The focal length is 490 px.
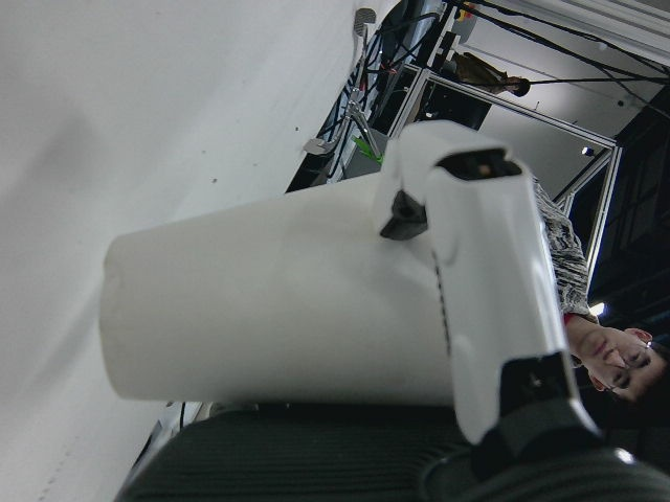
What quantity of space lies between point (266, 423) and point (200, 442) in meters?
0.013

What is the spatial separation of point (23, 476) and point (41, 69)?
0.713 ft

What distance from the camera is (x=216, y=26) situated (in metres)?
0.260

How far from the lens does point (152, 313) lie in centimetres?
13.3

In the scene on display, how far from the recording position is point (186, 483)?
3.31 inches

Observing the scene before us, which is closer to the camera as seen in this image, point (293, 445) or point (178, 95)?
point (293, 445)

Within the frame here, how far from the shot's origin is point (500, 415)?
2.67 inches

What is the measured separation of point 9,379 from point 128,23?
0.534ft

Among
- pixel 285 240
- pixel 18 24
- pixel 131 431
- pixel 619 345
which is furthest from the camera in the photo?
pixel 619 345

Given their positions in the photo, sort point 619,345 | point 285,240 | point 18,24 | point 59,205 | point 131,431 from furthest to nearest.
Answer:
point 619,345 → point 131,431 → point 59,205 → point 18,24 → point 285,240

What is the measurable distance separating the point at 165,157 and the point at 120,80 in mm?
64

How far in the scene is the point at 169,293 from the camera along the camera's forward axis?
132 millimetres

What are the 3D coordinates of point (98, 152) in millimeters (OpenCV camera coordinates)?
(-103, -44, 210)

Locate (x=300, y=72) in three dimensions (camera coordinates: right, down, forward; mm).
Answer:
(-31, -159, 424)

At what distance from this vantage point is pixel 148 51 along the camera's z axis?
0.214m

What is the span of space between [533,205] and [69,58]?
0.172m

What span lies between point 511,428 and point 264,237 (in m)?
0.081

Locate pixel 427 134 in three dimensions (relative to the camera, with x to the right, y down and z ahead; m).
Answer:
(0.016, -0.021, 0.085)

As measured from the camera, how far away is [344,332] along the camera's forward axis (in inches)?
4.47

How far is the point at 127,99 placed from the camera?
214mm

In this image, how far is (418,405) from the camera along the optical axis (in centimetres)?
11.5

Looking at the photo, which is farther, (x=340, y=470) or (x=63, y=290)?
(x=63, y=290)
